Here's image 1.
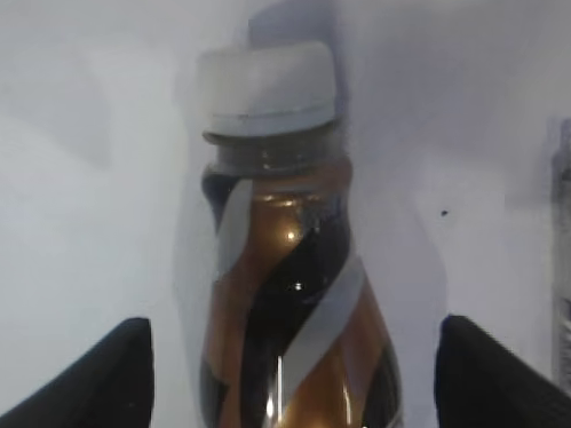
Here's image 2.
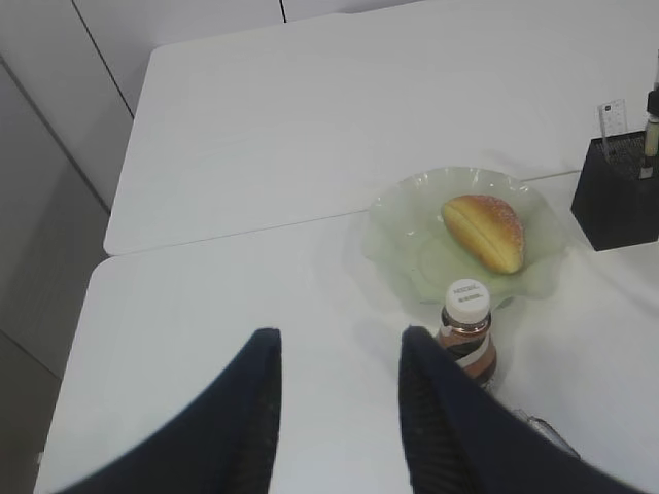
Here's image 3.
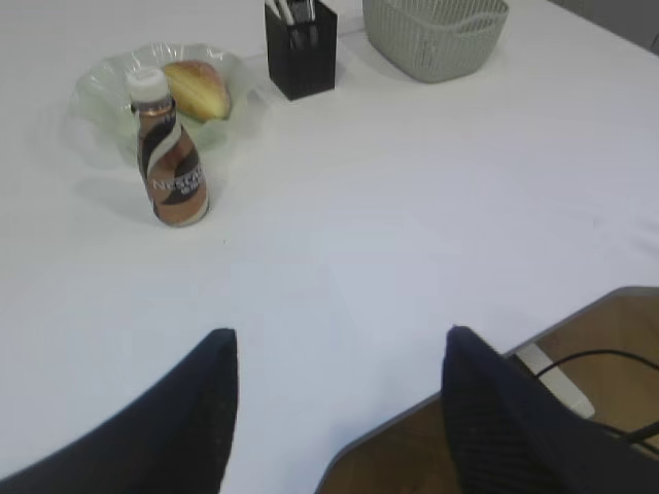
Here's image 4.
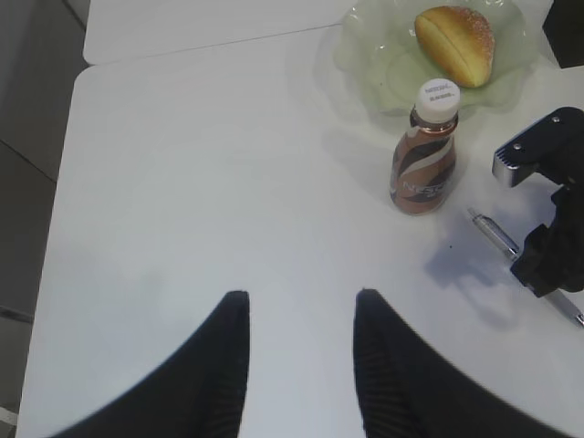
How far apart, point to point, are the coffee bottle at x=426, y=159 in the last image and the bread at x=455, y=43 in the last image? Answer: Roughly 0.193 m in a straight line.
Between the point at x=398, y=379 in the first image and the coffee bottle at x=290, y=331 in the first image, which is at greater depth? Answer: It would be the point at x=398, y=379 in the first image.
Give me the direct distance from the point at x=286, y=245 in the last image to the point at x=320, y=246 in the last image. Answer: Around 0.036 m, point to point.
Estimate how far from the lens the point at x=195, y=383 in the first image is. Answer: The point at x=195, y=383 in the first image sits about 0.194 m away.
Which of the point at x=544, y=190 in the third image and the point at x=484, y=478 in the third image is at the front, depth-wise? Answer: The nearer one is the point at x=484, y=478 in the third image.
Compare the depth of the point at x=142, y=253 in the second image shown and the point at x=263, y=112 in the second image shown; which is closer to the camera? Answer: The point at x=142, y=253 in the second image shown is closest.
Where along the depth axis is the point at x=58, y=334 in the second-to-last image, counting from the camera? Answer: That's 0.434 m.
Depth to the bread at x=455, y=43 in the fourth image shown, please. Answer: I'd say 0.499 m.
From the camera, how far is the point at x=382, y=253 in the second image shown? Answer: Somewhere near 0.584 m.
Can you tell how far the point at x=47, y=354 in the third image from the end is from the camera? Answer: The camera is 1.232 m from the point at x=47, y=354 in the third image from the end.
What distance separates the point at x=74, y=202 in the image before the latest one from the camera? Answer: 0.544 m, roughly.
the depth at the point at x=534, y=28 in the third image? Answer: Estimated at 0.847 m.
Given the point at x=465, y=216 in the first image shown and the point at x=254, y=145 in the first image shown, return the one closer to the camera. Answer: It's the point at x=254, y=145 in the first image shown.
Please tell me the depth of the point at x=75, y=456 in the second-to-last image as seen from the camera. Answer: Its depth is about 0.069 m.
